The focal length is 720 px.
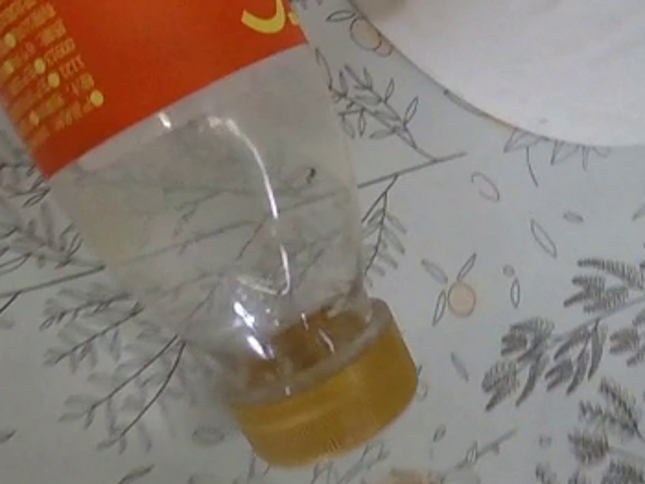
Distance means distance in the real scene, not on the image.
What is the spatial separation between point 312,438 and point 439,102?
0.11 metres

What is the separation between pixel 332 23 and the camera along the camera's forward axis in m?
0.20

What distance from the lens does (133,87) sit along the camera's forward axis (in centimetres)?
11.5

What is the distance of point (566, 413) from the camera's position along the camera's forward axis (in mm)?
211

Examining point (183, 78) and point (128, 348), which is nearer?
point (183, 78)

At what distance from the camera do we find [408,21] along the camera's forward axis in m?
0.19

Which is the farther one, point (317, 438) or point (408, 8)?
point (408, 8)

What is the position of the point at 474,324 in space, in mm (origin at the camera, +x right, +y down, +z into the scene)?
(42, 23, 202)

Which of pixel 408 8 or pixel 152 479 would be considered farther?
pixel 408 8

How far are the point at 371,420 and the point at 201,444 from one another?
47mm

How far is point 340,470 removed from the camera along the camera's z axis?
179mm

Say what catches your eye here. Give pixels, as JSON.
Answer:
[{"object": "clear plastic bottle", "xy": [140, 63]}]

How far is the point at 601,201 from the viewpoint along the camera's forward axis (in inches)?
9.01

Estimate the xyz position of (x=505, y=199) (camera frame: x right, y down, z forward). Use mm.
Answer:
(53, -12, 213)

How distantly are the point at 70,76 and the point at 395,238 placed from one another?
104 mm

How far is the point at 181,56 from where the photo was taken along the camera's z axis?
0.12 metres

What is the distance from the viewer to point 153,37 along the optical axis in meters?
0.12

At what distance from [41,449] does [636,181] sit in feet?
0.64
